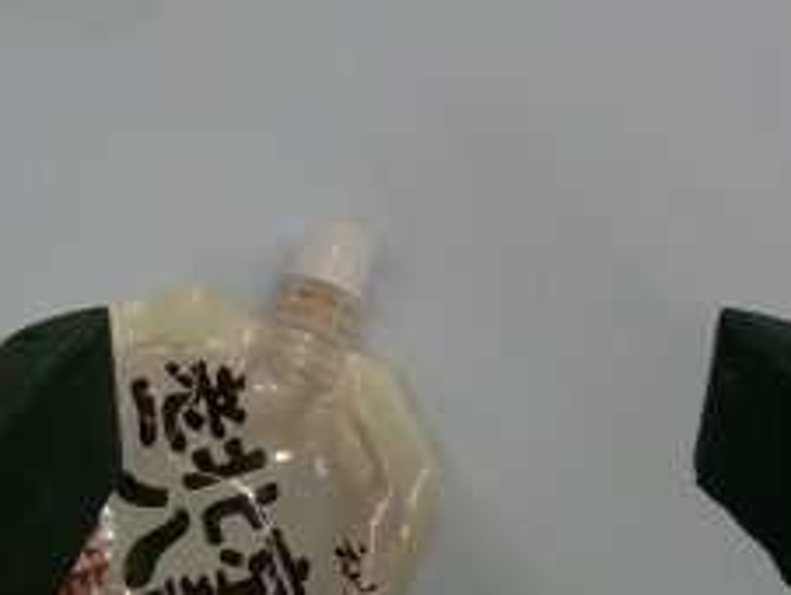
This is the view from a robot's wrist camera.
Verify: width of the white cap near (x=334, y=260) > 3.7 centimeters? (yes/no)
no

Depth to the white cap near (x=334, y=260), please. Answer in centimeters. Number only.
17.1

